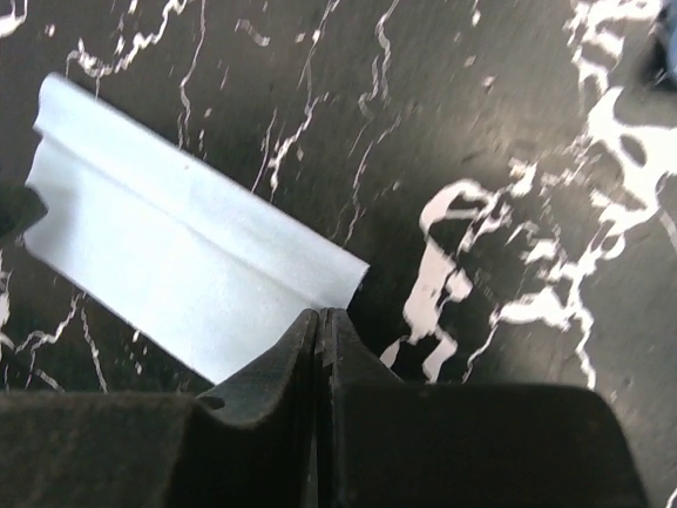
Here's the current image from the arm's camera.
**Out of the point at (185, 222) and the point at (562, 296), which one is the farther away?**
the point at (185, 222)

**Out of the point at (76, 75) and the point at (282, 115), which one is the farther away?**
the point at (76, 75)

**Could you tell me how far apart the point at (38, 255) and the point at (76, 75) really are?**
~3 inches

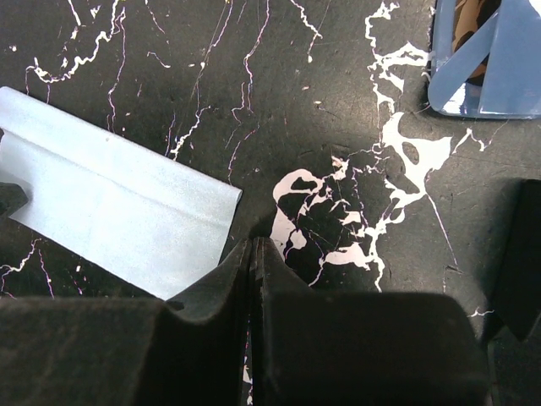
**Out of the point at (179, 95) and the point at (66, 282), which one is the farther away?**
the point at (66, 282)

**Out of the point at (237, 175) and the point at (381, 74), which one is the farther away?**
the point at (237, 175)

**Could you tell me how far apart the point at (66, 282) and the point at (237, 175) really are?**
~5 inches

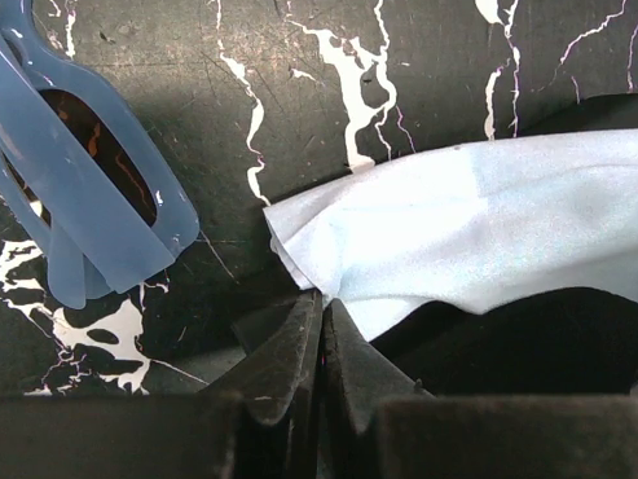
**Could you tell me how far apart the point at (161, 75) and the point at (528, 56) really are?**
~5 inches

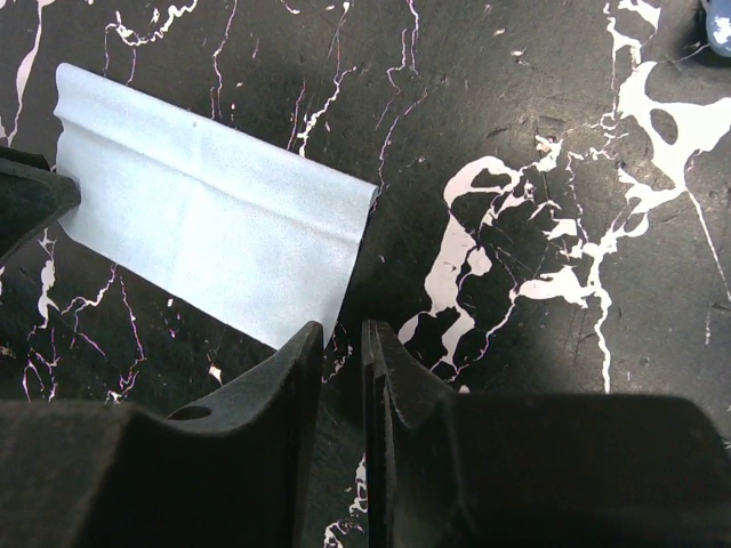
**Could you tell me how far apart the point at (346, 361) and the point at (139, 23) really are?**
~6 inches

